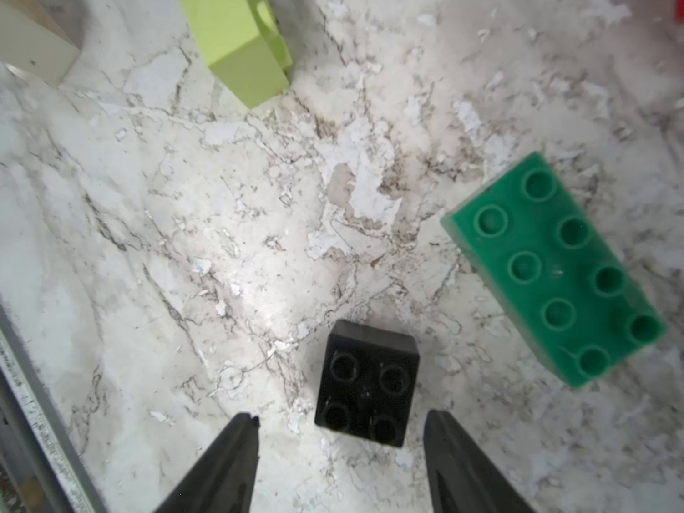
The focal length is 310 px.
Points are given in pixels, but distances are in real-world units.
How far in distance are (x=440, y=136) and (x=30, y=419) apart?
0.828 ft

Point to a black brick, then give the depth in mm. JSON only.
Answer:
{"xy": [367, 379], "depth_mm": 102}

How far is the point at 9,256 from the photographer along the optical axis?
14.1 centimetres

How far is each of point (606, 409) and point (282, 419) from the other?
0.404ft

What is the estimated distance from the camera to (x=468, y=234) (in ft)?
0.32

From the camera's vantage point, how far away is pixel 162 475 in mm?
137

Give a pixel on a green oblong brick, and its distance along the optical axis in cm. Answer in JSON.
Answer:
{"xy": [556, 271], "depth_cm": 9.6}

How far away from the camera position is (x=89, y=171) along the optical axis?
0.439 feet

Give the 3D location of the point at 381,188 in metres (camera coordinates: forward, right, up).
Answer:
(0.119, 0.015, 0.024)

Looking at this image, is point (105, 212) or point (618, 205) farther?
point (105, 212)

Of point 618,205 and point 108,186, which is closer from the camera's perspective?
point 618,205

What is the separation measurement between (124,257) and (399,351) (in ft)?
0.41

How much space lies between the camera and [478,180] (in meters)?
0.12

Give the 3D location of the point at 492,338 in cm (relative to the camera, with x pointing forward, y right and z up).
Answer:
(11.7, 5.7, -2.9)

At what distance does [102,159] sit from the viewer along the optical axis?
13.3 cm

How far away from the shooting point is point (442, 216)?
0.12 metres

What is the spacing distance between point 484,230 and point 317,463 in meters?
0.11

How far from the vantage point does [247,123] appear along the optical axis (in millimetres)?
124
